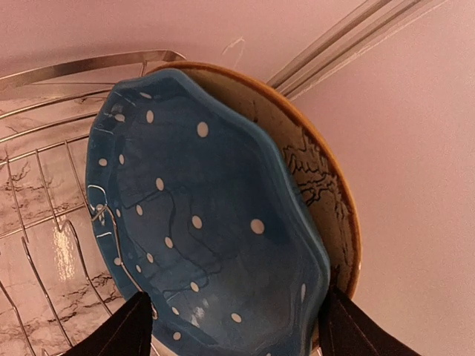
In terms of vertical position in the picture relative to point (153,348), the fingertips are further up.
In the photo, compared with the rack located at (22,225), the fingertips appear lower.
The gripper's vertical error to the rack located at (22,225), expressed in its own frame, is 1.2 inches down.
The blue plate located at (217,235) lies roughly 1.5 inches from the fingertips.
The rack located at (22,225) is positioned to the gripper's left.
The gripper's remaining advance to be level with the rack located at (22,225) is 3.1 inches.
